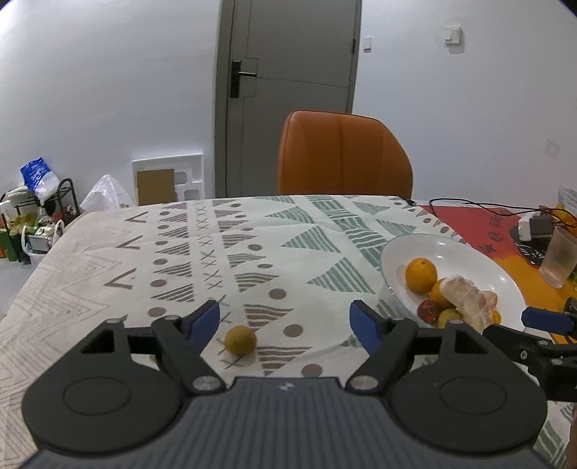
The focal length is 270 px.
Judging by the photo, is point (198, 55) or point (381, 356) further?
point (198, 55)

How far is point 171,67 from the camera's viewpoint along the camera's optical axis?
1.23m

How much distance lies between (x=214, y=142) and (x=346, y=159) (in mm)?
1019

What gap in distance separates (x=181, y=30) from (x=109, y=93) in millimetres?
566

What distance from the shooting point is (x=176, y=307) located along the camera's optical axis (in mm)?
247

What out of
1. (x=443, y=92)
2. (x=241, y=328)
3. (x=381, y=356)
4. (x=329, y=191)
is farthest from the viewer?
(x=443, y=92)

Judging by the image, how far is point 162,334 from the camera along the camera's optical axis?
8.1 centimetres

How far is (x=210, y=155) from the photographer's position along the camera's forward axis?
1.57 metres

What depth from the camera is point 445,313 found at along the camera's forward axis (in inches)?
9.28

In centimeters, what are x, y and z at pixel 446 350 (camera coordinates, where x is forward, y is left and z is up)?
(6.9, -5.1, -3.5)

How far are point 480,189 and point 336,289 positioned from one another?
90.4 cm

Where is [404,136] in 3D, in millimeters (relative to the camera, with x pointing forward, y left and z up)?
(1216, -610, 537)

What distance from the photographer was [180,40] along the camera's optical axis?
114.9 cm

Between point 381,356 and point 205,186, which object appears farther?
point 205,186

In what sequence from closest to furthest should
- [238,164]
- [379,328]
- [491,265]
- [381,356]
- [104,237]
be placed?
[381,356]
[379,328]
[491,265]
[104,237]
[238,164]

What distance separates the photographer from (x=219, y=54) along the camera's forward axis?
1258mm

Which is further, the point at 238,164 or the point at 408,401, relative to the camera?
the point at 238,164

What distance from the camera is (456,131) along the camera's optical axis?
0.89 meters

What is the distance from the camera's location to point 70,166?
1.29m

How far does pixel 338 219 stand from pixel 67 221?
1.70 meters

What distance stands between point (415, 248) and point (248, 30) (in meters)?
1.59

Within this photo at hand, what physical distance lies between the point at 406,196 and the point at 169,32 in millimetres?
1544

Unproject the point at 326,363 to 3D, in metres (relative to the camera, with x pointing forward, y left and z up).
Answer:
(0.215, -0.035, -0.107)
